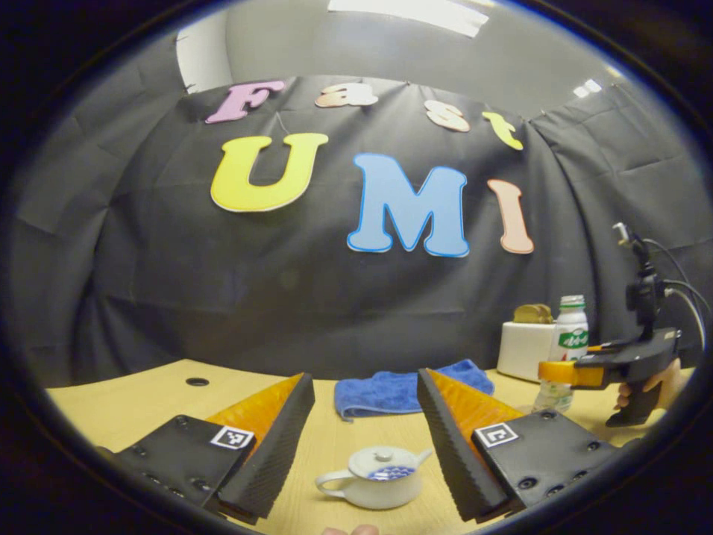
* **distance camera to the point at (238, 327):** 0.547 metres
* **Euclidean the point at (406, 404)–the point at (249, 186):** 0.701 metres
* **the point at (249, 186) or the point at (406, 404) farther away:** the point at (249, 186)
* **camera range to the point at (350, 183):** 0.628 metres
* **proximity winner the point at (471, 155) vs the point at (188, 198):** the point at (188, 198)
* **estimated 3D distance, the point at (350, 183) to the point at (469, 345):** 0.616 metres
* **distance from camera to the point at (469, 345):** 0.603 metres
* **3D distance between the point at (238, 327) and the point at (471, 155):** 0.969 metres
